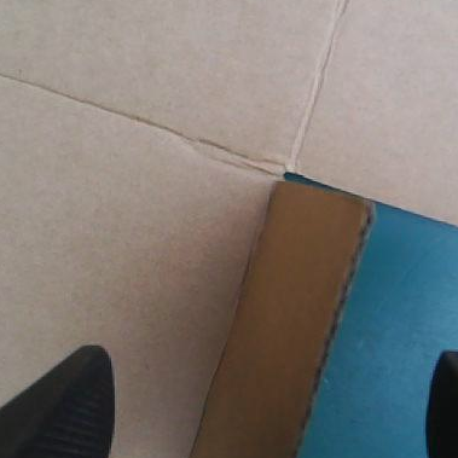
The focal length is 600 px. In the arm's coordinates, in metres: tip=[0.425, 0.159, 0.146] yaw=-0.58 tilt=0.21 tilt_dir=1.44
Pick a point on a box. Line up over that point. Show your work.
Box: at (62, 214)
Spot straight below the gripper: (286, 308)
Gap right in the picture ≈ -0.067 m
Gap up in the picture ≈ 0.026 m
Picture right, in the arm's axes = (cos(yaw), sin(yaw)) = (cos(-0.58), sin(-0.58)) = (0.836, -0.548)
Picture up, in the arm's axes = (-sin(yaw), cos(yaw)) = (0.548, 0.836)
Move = gap right · picture right + gap up · picture up = -0.067 · (0.836, -0.548) + 0.026 · (0.548, 0.836) = (-0.042, 0.058) m
Target = tip + move = (0.425, 0.159) + (-0.042, 0.058) = (0.383, 0.217) m
Distance to move = √((-0.042)² + 0.058²) = 0.072 m
Already lined up (within 0.02 m)? 0.072 ≥ 0.02, so no
